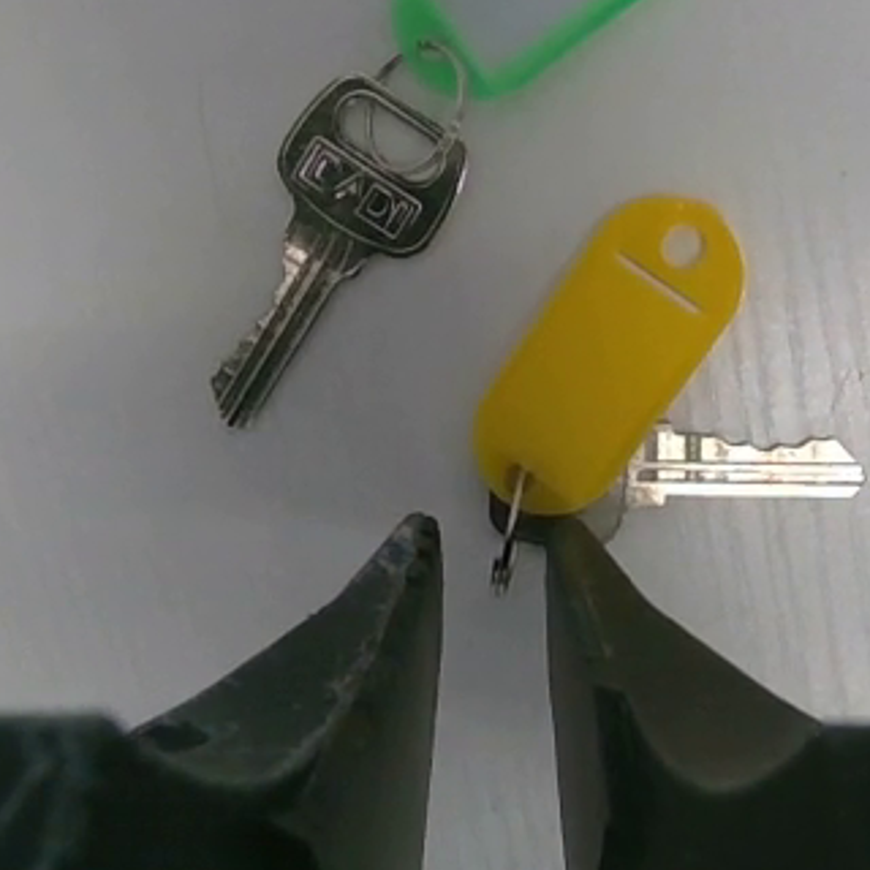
Question: Suppose a robot drags the yellow tag at (648, 294) a little to the left. Relative to the image, is that away from the centre or toward the centre?
Answer: toward the centre

Question: Should the operator aim the camera further left or right to push the yellow tag at (648, 294) out of the frame sooner?
Answer: left

